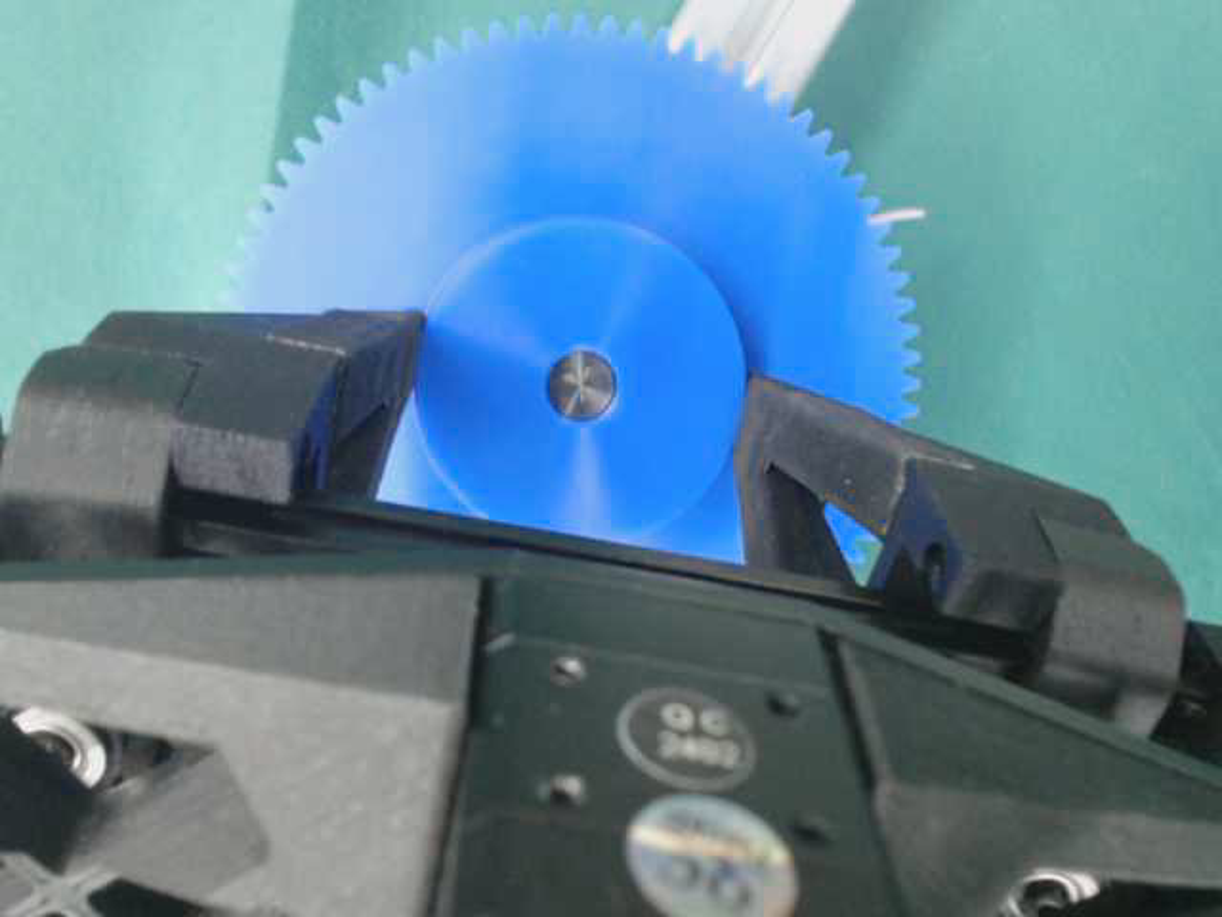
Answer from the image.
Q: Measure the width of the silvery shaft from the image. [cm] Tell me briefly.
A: Just about 1.1cm.
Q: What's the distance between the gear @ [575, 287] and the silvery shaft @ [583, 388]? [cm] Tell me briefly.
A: Approximately 1.6cm.
